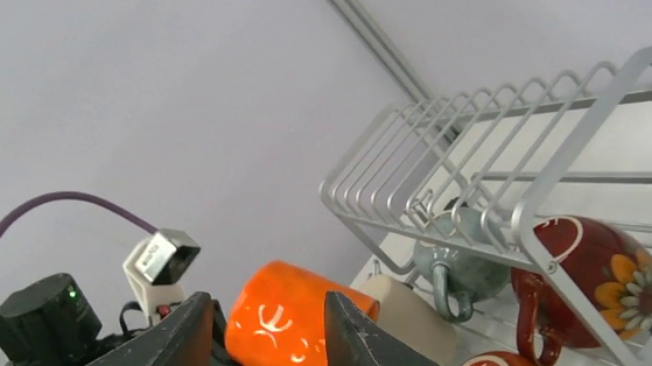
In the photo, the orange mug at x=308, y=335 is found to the right of the gripper.
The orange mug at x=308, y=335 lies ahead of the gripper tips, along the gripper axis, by 0.057 meters.
